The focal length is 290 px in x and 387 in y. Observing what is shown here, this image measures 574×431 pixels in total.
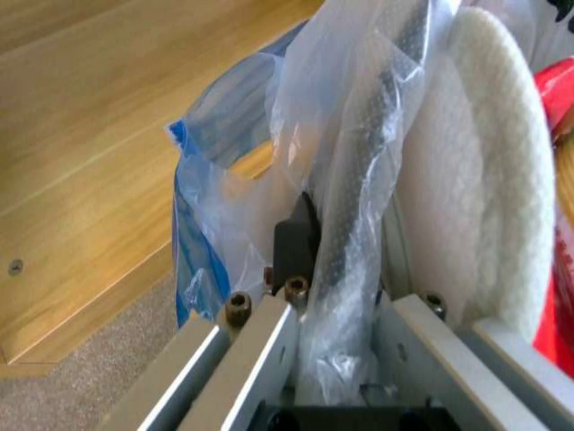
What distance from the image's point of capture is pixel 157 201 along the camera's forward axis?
0.360 meters

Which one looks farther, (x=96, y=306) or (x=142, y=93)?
(x=142, y=93)

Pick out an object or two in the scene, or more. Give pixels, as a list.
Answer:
- white slipper [479,180]
- crinkly plastic liner [353,198]

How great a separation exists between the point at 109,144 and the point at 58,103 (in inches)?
3.22

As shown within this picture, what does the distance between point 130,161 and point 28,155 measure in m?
0.115

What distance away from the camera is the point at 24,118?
0.363m

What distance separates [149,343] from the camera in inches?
15.49

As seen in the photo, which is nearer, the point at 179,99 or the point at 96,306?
the point at 96,306

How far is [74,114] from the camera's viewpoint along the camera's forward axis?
37.5 centimetres

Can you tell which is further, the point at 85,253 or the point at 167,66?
the point at 167,66

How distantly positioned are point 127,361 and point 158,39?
0.345 metres

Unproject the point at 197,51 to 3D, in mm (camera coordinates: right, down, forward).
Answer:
(-131, -185, 429)

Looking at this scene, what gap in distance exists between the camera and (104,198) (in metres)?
0.350

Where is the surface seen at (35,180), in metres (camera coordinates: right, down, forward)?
(-0.297, -0.034, 0.342)

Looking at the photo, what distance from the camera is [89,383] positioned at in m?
0.367

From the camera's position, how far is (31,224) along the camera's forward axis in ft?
1.074

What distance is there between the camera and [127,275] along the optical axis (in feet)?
1.095

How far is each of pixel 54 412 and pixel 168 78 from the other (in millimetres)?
353
